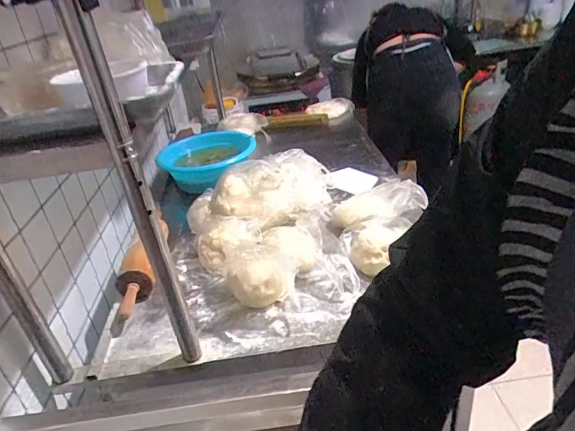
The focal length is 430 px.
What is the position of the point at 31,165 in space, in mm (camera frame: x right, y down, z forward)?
(-374, -73, 630)

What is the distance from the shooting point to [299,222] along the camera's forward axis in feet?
3.67

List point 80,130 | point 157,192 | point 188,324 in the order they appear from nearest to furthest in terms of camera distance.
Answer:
point 80,130 → point 188,324 → point 157,192

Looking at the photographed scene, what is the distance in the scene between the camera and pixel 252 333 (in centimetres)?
89.0

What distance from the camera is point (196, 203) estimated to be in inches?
51.35

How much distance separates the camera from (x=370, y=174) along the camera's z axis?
1.51 m

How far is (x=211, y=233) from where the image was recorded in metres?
1.11

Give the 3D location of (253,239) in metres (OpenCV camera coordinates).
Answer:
(-0.088, 0.063, 1.124)

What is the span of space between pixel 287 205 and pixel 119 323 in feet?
1.76

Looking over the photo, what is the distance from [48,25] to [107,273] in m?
0.66

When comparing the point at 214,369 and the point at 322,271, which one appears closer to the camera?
the point at 214,369

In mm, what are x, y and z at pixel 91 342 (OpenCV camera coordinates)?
(-500, 324, 1097)

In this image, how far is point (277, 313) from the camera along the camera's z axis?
93.1 cm

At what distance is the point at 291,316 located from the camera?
923 millimetres

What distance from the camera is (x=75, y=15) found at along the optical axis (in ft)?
1.76

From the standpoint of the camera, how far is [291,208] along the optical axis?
48.68 inches

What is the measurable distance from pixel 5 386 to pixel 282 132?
56.10 inches

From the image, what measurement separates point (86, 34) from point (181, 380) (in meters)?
0.64

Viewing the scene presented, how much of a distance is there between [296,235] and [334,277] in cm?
19.2

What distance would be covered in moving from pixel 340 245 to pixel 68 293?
668 millimetres

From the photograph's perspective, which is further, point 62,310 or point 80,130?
point 62,310

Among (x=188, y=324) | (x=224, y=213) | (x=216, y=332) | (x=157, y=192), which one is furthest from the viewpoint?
(x=157, y=192)
